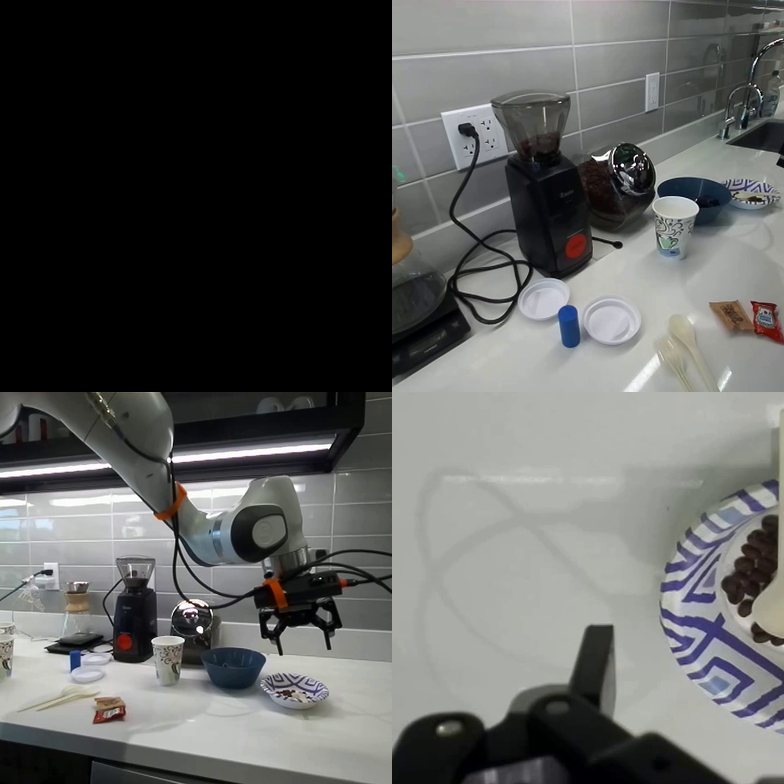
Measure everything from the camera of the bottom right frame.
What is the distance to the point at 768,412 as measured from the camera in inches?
10.08

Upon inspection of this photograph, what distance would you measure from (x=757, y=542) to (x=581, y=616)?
0.120 m

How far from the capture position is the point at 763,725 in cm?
31.4

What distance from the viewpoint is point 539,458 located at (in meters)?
0.308

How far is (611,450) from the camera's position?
292 mm

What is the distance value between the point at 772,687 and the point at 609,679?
20.3 cm

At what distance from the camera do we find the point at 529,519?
33.2cm

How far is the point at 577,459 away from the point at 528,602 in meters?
0.103

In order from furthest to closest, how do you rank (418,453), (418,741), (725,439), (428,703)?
(428,703), (418,453), (725,439), (418,741)

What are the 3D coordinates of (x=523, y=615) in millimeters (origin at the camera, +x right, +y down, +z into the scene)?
(-38, 17, 376)

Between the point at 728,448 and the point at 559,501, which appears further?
the point at 559,501

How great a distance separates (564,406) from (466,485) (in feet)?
0.250

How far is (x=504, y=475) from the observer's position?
0.321 metres

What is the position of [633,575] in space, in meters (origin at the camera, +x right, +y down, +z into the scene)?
(0.025, -0.007, 0.332)

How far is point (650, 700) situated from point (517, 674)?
0.295 ft

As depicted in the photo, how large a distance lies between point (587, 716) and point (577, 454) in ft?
0.677

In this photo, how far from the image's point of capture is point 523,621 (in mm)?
379

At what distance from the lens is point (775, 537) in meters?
0.284

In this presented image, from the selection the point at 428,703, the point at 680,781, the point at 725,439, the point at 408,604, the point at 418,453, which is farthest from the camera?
the point at 428,703

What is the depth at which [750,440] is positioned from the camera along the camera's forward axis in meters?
0.266

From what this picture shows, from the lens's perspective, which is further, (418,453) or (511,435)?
(418,453)

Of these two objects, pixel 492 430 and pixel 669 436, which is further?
pixel 492 430

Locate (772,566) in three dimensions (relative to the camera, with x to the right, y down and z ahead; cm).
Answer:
(9.2, -1.0, 29.4)
